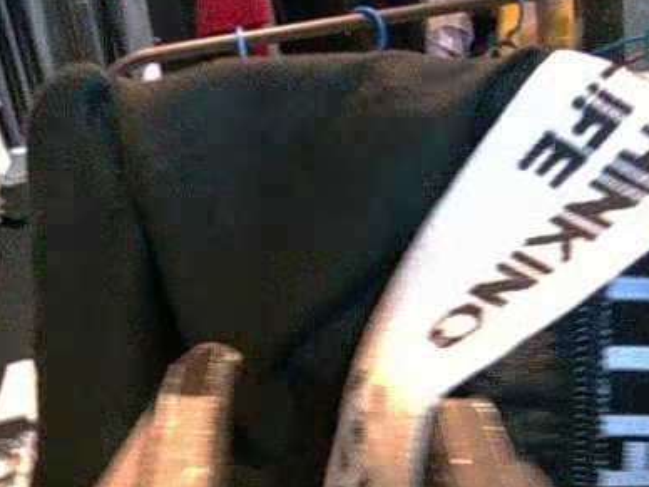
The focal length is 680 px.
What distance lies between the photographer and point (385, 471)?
82 millimetres

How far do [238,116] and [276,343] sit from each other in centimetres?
3.8

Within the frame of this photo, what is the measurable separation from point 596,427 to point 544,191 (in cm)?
4.2

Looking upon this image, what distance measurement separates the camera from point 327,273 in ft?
0.336

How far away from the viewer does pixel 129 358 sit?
112 mm

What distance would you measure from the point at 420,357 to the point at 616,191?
0.034 metres

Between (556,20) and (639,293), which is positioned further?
(556,20)

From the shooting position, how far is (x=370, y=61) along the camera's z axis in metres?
0.115

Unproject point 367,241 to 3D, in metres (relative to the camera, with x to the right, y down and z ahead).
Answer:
(0.006, 0.000, 0.102)

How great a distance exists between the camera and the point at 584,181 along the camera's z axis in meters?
0.091

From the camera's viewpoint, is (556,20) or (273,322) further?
(556,20)

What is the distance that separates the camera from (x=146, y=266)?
121 mm

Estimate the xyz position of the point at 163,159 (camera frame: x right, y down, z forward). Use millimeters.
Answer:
(-28, -15, 117)

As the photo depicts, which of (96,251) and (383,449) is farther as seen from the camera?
(96,251)

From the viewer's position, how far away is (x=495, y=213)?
0.092 meters

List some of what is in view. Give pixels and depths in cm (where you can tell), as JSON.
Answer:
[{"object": "clothes rail", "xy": [430, 9], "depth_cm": 80.6}, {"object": "white band", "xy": [529, 210]}]

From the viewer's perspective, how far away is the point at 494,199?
93 mm

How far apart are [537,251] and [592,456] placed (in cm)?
4.0
